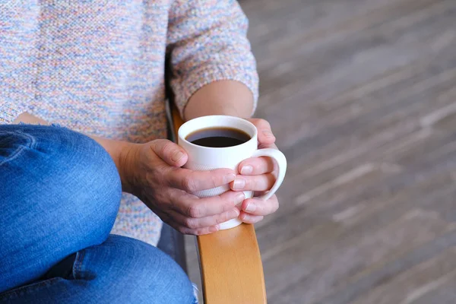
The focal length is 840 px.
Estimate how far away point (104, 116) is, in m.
1.047
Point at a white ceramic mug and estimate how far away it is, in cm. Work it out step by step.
Pixel: (226, 155)
Endpoints: (181, 126), (278, 187)
Apparent size = √((278 - 181)² + (187 - 126)²) = 115 px
Physical size ≈ 11.5 cm
Distance = focal length × physical size / apparent size = 840 × 11.5 / 115 = 84.0 cm
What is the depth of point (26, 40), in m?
0.970
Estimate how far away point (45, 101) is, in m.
0.997
